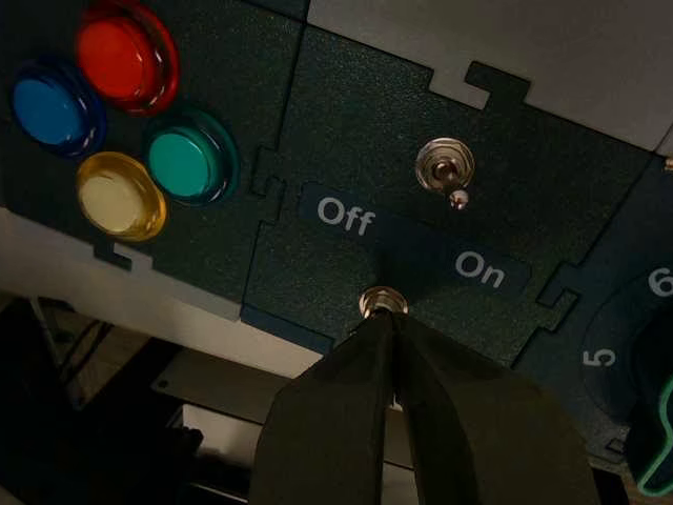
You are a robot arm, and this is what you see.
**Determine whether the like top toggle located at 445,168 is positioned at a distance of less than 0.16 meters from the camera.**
Yes.

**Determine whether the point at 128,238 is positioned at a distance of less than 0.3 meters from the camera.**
Yes.

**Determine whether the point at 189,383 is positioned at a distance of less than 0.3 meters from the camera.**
No.

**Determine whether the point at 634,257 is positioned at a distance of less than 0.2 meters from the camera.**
Yes.

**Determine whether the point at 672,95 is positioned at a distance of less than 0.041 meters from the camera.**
No.

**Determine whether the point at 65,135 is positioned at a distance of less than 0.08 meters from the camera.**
No.

